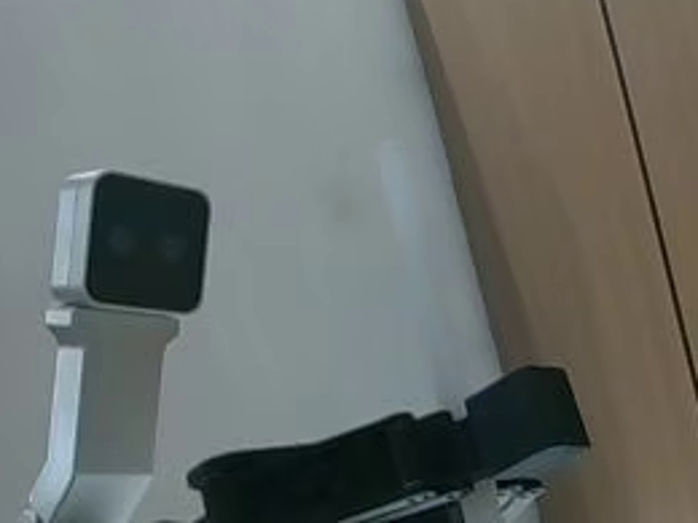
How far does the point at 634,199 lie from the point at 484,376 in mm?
375

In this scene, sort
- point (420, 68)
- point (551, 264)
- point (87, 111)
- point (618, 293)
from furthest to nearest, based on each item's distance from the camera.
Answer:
point (420, 68) → point (87, 111) → point (551, 264) → point (618, 293)

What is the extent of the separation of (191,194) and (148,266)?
28 mm

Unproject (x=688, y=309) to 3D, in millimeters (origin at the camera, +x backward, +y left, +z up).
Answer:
(-611, -202, -28)

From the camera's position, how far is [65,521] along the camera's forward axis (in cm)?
34.4

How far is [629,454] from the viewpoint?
74.9cm

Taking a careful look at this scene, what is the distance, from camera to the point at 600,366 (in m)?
0.763

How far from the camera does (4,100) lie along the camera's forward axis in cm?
89.7

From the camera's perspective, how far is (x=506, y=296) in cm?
92.9

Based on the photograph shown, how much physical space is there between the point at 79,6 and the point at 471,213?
37.1 cm

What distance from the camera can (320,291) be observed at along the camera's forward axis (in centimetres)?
95.0

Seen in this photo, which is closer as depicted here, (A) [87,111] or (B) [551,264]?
(B) [551,264]

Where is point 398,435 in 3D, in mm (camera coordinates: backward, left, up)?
(-217, -10, -36)

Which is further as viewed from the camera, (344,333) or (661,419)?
(344,333)

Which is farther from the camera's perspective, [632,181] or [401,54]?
[401,54]

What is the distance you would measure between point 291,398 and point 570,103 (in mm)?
386

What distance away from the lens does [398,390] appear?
3.163 feet

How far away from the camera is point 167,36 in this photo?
0.926 meters

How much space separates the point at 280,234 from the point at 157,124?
0.137 m

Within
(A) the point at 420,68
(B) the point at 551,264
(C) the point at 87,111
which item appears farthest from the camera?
(A) the point at 420,68

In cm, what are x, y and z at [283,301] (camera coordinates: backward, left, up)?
(-94.3, 5.6, -3.7)

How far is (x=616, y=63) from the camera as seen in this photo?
62.6cm

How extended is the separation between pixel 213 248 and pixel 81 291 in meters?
0.599
